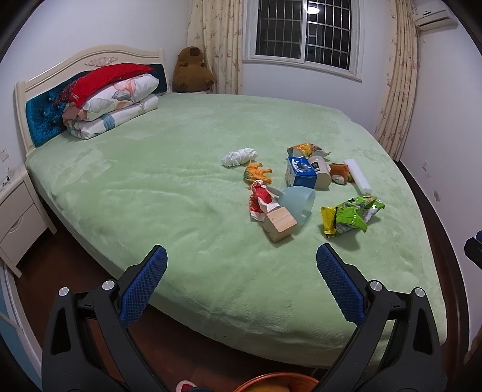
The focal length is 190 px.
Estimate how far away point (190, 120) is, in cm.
84.3
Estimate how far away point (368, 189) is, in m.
0.354
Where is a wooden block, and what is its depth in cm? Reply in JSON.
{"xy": [278, 223], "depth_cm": 25.7}
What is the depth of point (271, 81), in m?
2.021
